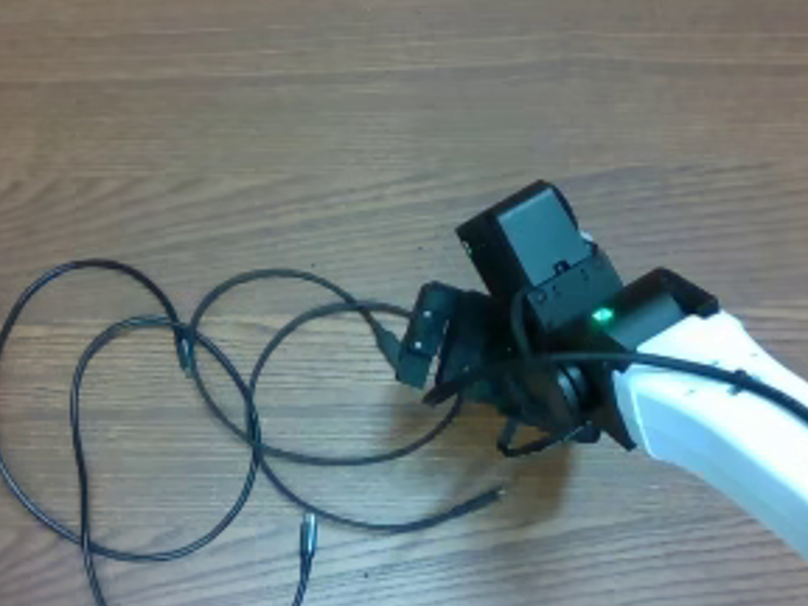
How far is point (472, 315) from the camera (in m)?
0.796
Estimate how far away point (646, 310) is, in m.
0.623
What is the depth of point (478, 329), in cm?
79.7
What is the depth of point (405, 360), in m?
0.811
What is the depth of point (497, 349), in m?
0.771
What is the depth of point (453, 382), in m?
0.790
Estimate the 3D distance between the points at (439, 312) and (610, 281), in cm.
15.3
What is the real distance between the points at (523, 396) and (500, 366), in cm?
2.3
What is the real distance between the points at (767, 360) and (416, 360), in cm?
28.2
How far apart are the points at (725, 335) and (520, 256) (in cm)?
12.7
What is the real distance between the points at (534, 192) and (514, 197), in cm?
1.1
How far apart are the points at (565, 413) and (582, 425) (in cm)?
17.3
